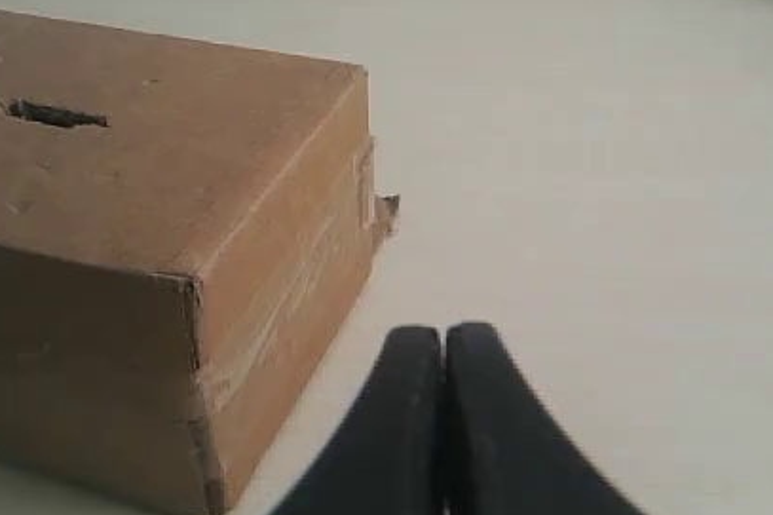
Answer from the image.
Measure how far the box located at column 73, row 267 is from the gripper's fingertips. (in centimetres) Answer: 17.6 cm
